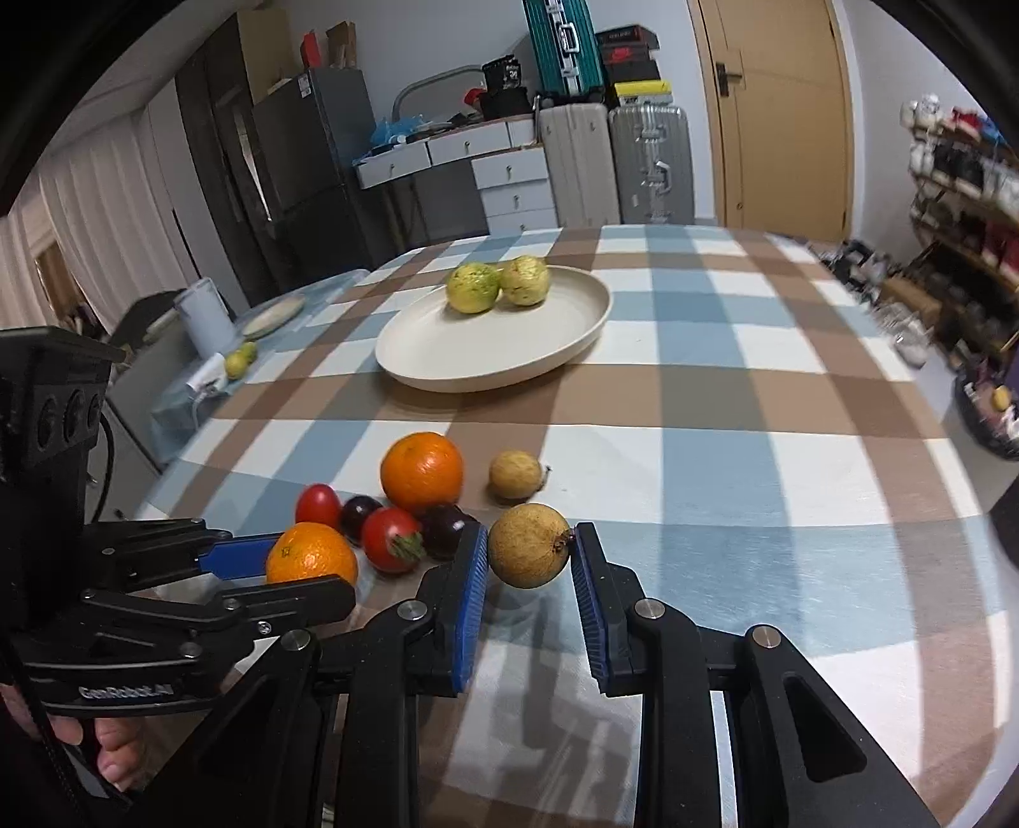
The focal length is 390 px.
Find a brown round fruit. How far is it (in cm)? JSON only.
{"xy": [529, 546], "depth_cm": 11.8}
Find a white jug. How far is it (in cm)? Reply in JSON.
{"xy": [204, 319], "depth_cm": 80.6}
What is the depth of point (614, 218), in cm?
158.1
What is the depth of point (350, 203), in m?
1.660
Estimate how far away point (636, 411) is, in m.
0.229
